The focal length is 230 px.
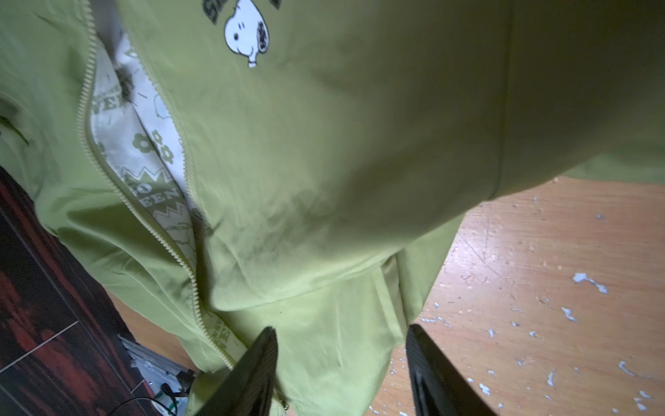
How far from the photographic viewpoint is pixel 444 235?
0.460ft

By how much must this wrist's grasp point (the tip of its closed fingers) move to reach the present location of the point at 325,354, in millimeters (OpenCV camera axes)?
(-10, 69, 104)

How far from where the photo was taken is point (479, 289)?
152 millimetres

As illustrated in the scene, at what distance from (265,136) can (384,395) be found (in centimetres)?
25.6

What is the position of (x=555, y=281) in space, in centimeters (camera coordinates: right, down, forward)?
(12.3, 4.0, 13.2)

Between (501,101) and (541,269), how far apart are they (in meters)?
0.095

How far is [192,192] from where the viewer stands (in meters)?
0.201

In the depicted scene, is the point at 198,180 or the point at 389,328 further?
the point at 198,180

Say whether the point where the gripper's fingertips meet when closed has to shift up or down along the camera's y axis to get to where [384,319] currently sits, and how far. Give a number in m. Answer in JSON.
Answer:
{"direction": "down", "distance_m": 0.022}

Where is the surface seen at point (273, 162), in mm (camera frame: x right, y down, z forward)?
(-41, -26, 146)

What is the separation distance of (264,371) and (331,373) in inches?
5.96

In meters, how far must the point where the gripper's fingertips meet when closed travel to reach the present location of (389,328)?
0.080

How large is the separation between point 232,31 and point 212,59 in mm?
23

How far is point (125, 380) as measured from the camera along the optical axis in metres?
0.564

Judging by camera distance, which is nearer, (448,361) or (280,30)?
(448,361)

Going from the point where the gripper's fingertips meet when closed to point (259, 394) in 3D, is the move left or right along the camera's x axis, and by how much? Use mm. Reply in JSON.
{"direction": "left", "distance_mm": 26}

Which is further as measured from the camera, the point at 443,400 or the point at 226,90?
the point at 226,90

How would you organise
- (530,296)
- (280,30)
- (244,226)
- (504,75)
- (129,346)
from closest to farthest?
(504,75) < (280,30) < (530,296) < (244,226) < (129,346)

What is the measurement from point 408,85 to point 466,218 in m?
0.080

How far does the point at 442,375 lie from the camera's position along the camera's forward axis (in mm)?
65

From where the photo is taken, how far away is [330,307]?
0.582 feet

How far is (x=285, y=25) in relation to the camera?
0.115 metres

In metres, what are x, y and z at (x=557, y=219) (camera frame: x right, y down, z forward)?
(0.113, 0.007, 0.120)

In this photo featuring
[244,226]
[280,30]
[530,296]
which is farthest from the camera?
[244,226]

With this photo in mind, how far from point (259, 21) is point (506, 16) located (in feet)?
0.367

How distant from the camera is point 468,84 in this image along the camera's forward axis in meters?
0.101

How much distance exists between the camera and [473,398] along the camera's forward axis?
2.25 inches
